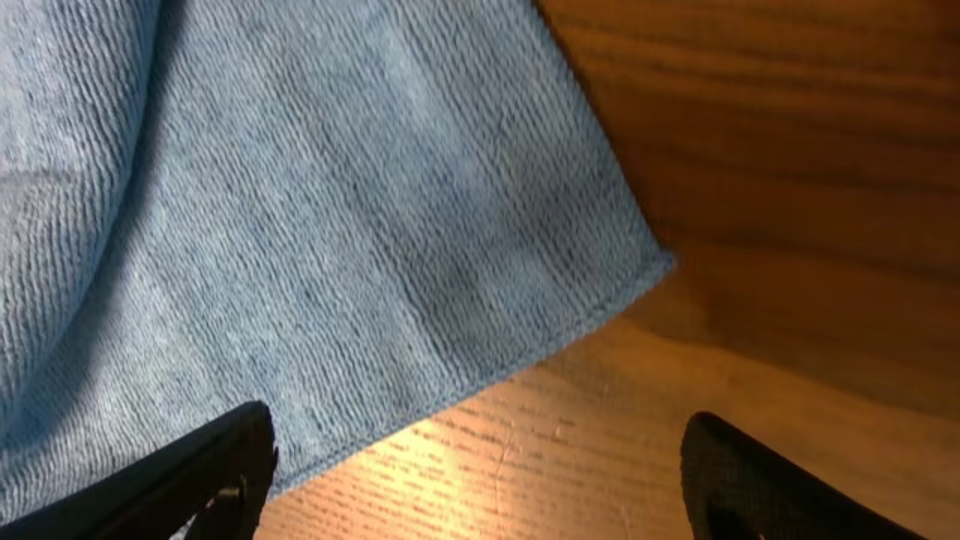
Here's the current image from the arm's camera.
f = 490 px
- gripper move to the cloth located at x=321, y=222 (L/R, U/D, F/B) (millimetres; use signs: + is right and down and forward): -44, -26, 58
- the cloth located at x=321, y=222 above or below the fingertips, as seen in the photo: above
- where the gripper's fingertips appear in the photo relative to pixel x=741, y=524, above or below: above
